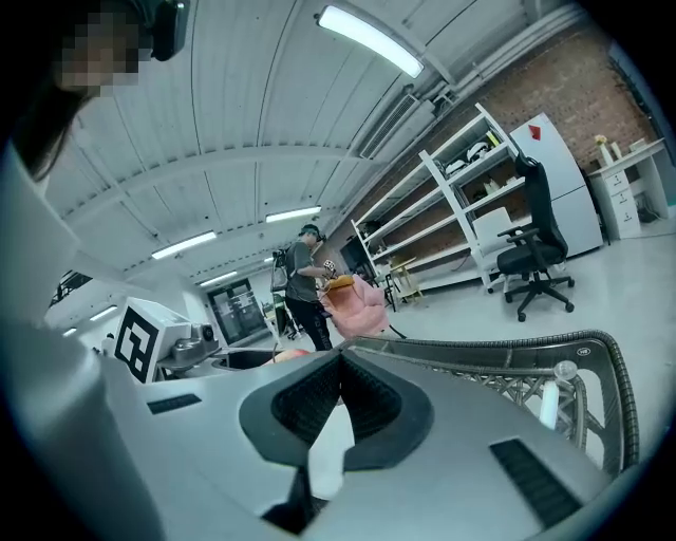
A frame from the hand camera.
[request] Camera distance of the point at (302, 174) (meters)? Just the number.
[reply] 2.667
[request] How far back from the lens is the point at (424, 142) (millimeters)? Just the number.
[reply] 2202
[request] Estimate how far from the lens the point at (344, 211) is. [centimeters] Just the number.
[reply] 453.1
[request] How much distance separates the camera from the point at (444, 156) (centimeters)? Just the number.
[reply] 179.6
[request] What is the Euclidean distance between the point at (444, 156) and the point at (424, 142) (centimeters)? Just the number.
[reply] 75.0
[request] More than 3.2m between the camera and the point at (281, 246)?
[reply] Yes
